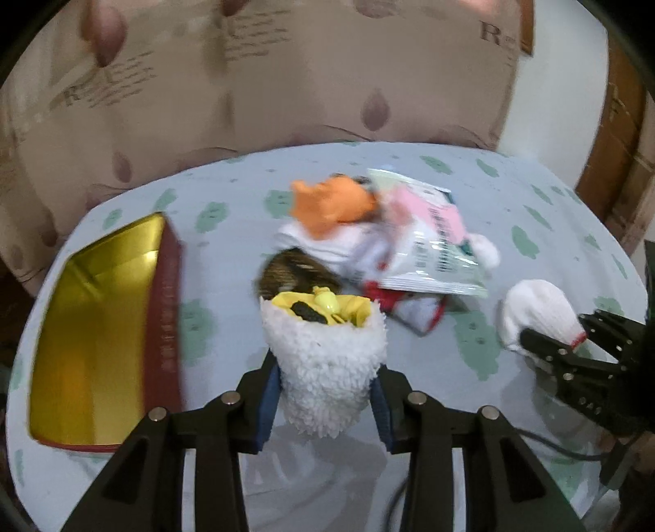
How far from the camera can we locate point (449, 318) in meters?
0.189

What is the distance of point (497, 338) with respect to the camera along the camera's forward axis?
173mm

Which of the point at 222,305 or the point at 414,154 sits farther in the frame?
the point at 414,154

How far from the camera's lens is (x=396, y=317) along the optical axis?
0.192 meters

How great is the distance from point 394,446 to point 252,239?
0.240 meters

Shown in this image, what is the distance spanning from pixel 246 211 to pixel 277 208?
0.039 meters

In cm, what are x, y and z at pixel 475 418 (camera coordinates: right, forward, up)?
(5.2, 6.4, -4.6)

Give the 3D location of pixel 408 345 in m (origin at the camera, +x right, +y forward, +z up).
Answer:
(0.064, 0.177, -0.047)

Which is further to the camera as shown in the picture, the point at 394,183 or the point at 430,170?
the point at 430,170

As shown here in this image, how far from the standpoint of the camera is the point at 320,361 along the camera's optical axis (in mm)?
94

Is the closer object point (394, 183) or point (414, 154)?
point (394, 183)

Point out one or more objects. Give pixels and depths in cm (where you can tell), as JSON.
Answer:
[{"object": "fluffy white pouch", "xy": [325, 364], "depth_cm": 9.5}, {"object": "open gold tin", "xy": [98, 340]}]

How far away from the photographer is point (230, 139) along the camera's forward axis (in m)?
0.375

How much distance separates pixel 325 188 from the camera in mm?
191

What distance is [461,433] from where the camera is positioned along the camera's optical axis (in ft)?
0.198

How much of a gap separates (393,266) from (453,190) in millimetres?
243

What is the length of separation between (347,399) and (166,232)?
0.227 m

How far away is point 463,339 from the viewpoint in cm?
17.6
